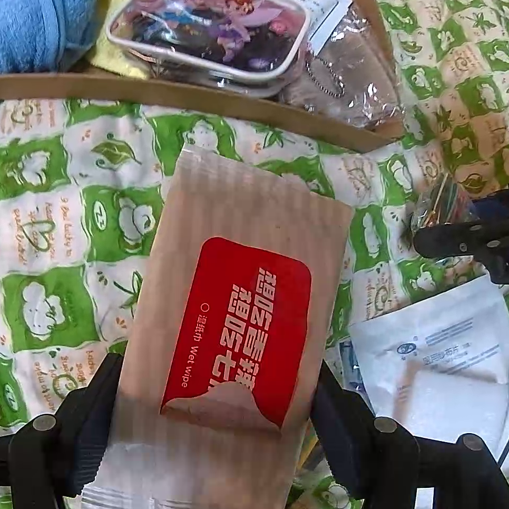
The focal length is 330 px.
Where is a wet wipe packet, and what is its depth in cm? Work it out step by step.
Position in the image: (236, 303)
Edge pixels: (132, 328), (316, 380)
Size in pixels = sqrt((316 - 132)^2 + (380 - 328)^2) = 191 px
Actual size ≈ 5.9 cm
Depth = focal length * actual size / size in pixels = 330 * 5.9 / 191 = 10.2 cm
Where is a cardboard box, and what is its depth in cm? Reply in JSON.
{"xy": [86, 82], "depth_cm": 13.0}
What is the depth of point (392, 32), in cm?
19.4
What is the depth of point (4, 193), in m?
0.132
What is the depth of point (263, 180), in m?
0.105
